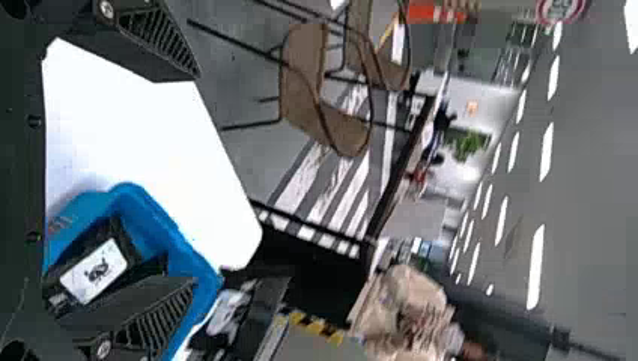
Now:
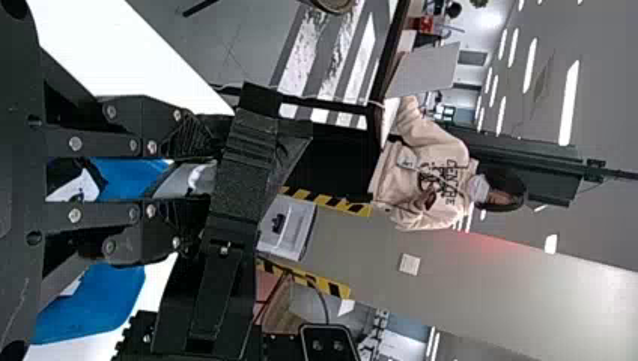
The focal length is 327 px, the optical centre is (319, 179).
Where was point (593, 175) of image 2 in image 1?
[560, 345]
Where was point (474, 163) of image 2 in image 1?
[450, 312]
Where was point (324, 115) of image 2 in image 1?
[311, 232]
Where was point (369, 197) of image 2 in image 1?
[346, 325]
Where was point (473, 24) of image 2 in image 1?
[452, 175]
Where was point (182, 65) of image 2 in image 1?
[241, 193]
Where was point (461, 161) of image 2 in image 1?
[438, 308]
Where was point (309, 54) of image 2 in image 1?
[311, 175]
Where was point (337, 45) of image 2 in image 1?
[336, 171]
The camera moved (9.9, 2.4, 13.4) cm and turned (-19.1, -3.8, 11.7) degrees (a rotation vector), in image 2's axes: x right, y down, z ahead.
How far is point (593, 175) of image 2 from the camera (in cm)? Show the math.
Same point in image 1: (560, 345)
Lens distortion: small
Corrected for the turn = (560, 345) rotated by (19.1, 3.8, -11.7) degrees = (591, 179)
Shift in y = 179 − 175 = 4 px, too small to triangulate
Depth ≈ 149.0 cm
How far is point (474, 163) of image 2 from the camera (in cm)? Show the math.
Same point in image 1: (450, 312)
Lens distortion: small
Corrected for the turn = (450, 312) rotated by (19.1, 3.8, -11.7) degrees = (480, 169)
Shift in x = 480 − 474 = 6 px, too small to triangulate
Depth ≈ 163.8 cm
